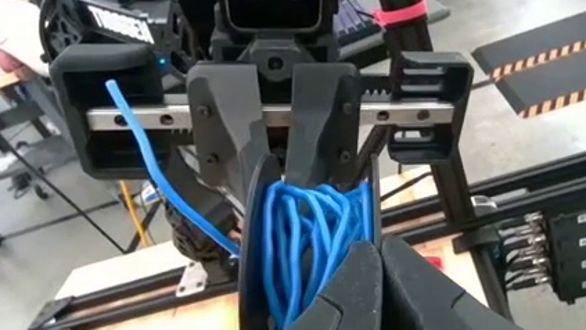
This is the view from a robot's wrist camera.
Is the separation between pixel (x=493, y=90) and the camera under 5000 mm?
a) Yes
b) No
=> a
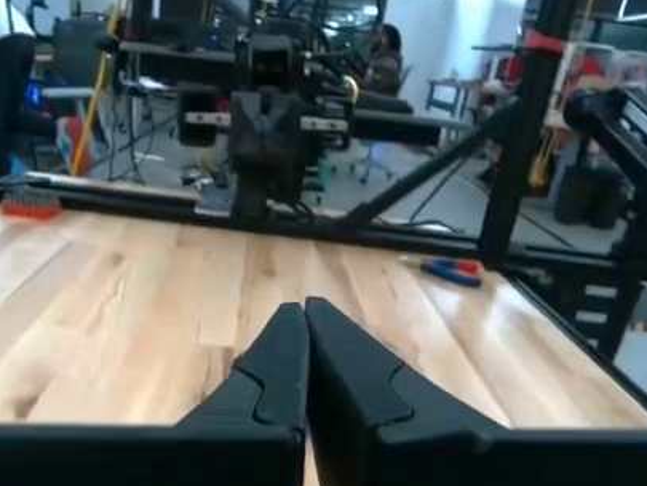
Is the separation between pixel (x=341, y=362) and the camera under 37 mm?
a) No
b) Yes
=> a
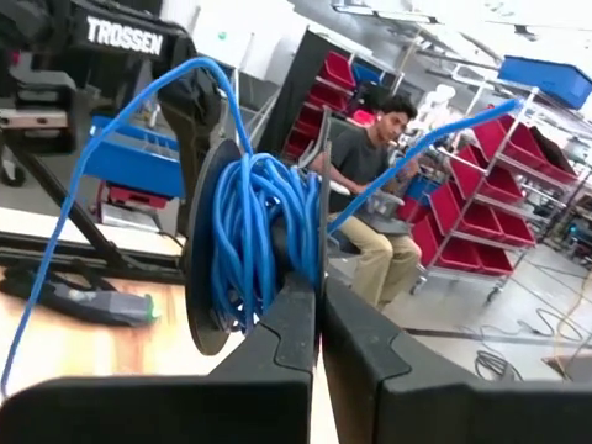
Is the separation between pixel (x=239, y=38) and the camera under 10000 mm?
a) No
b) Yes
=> b
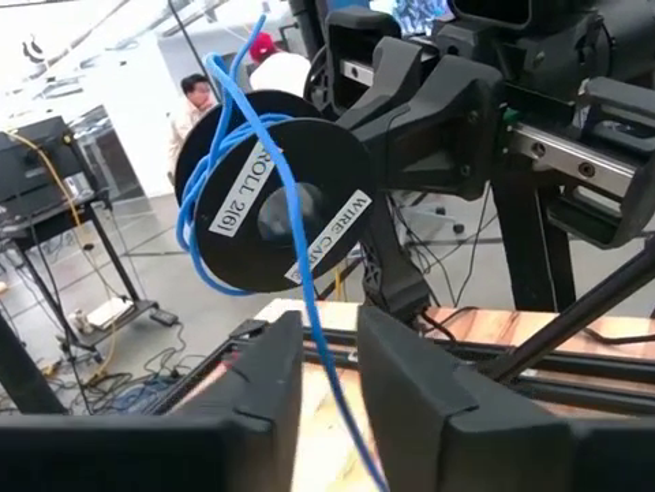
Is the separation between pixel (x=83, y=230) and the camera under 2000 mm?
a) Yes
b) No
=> b
